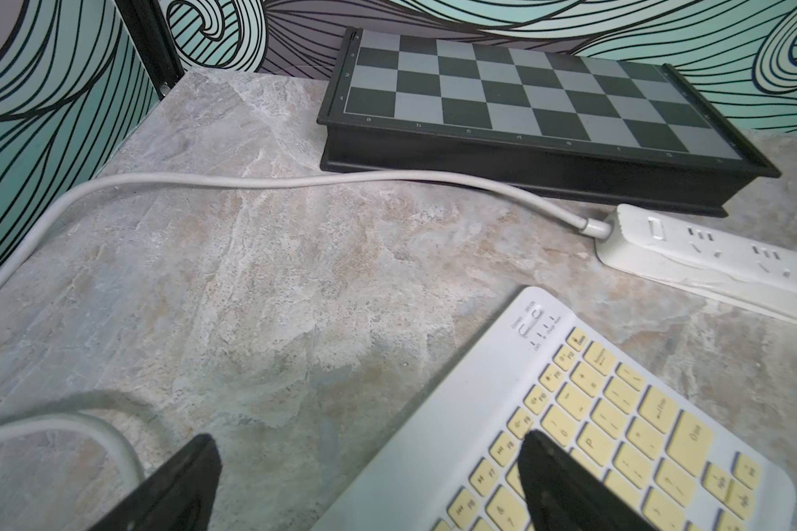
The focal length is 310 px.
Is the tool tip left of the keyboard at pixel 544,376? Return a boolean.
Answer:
True
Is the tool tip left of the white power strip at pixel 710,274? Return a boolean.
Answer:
True
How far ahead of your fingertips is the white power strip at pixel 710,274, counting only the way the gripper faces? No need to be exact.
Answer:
The white power strip at pixel 710,274: 12 cm.
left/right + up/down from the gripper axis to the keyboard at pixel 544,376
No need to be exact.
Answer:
Go 10 cm right and 4 cm down.
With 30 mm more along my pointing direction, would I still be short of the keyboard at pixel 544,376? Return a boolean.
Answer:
True
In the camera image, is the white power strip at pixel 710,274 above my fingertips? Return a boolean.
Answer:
True.
